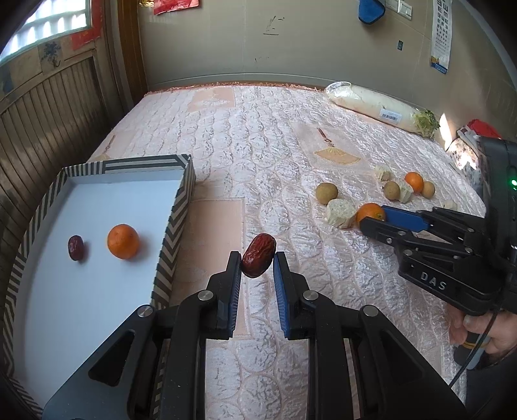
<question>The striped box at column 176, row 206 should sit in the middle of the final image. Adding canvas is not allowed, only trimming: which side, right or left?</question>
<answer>right</answer>
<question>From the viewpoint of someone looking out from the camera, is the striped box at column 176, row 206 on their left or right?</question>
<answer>left</answer>
